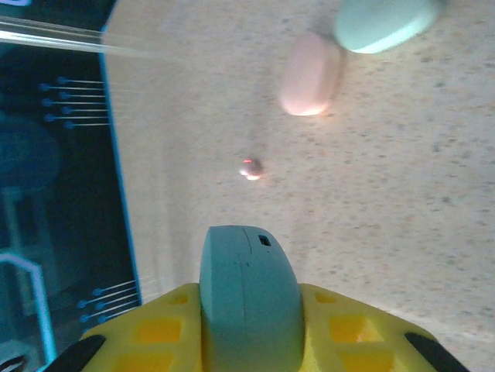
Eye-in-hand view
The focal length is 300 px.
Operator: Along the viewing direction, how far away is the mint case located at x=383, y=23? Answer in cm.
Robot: In camera coordinates, the mint case located at x=383, y=23 has a depth of 16.9cm.
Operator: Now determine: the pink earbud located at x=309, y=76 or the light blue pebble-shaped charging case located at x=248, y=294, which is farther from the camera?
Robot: Measured from the camera, the farther of the pink earbud located at x=309, y=76 and the light blue pebble-shaped charging case located at x=248, y=294 is the pink earbud.
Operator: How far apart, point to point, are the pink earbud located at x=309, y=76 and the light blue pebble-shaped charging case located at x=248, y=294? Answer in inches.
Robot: From the pink earbud located at x=309, y=76 to the light blue pebble-shaped charging case located at x=248, y=294 it is 7.2in.
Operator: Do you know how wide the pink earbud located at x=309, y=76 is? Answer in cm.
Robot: For the pink earbud located at x=309, y=76, the width is 3.9cm.
